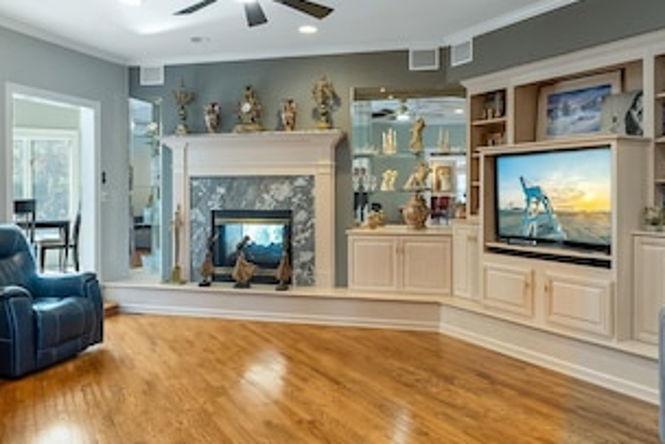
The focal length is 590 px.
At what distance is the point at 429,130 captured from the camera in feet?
20.4

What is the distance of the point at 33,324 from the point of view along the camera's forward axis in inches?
170

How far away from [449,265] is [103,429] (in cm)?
356

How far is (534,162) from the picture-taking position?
188 inches

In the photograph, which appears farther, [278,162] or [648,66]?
[278,162]

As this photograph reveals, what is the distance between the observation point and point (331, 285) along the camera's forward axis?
638 cm

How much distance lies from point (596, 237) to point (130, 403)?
11.2ft

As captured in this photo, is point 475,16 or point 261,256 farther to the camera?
point 261,256

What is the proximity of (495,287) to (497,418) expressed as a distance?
172cm

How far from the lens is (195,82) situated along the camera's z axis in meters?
6.79

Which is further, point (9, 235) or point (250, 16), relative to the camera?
point (9, 235)

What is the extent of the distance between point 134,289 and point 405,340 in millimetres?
3079

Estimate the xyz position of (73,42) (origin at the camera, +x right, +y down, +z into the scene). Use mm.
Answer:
(-2659, -1850, 6077)

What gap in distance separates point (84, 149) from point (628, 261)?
5.50 metres

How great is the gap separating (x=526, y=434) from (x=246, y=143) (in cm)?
434

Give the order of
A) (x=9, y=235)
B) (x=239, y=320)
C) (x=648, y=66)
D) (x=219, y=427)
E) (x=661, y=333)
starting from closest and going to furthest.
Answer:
1. (x=661, y=333)
2. (x=219, y=427)
3. (x=648, y=66)
4. (x=9, y=235)
5. (x=239, y=320)

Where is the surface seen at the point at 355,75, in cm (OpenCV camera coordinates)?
(25, -158, 629)

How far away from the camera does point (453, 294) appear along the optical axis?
5.77 metres

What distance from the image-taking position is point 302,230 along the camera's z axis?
21.2 feet

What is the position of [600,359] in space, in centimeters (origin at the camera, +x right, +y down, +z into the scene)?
(189, 96, 415)

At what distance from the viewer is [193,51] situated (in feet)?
21.3

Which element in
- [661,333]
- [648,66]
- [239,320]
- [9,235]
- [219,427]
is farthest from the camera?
[239,320]

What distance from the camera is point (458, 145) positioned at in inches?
237
